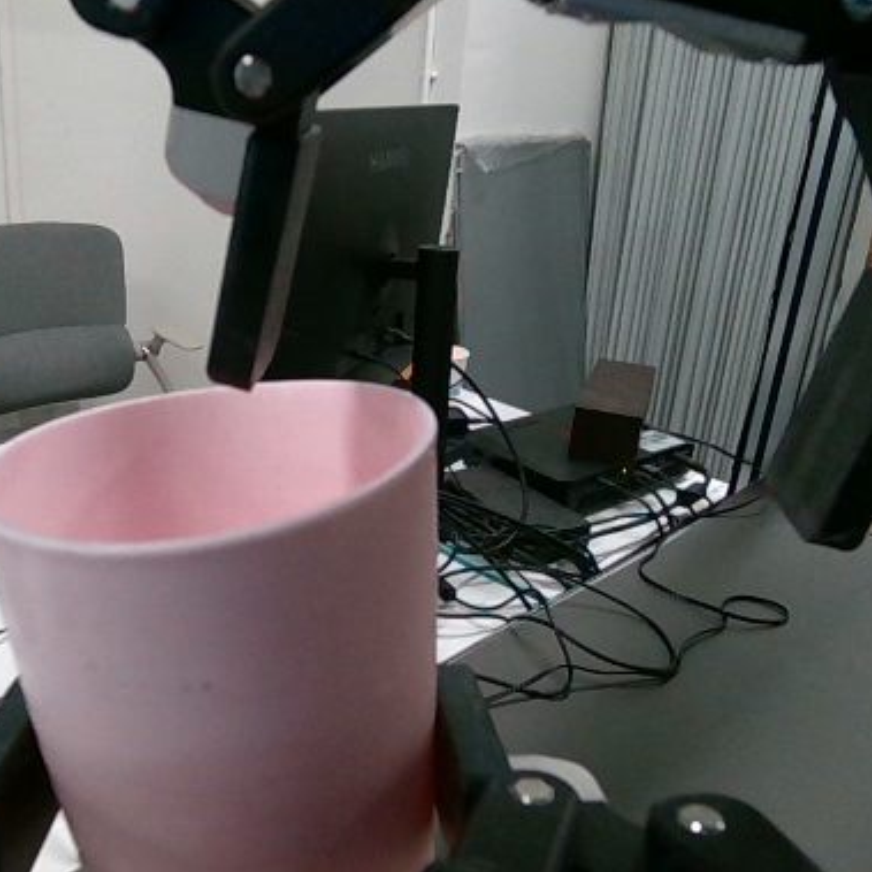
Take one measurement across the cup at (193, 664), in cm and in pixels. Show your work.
Actual span: about 5.6 cm
Edges: (17, 664), (436, 664)
Apparent span = 436 - 17 = 419 px
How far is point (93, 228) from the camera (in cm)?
220.8
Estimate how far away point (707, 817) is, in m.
0.104
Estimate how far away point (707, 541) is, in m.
1.012
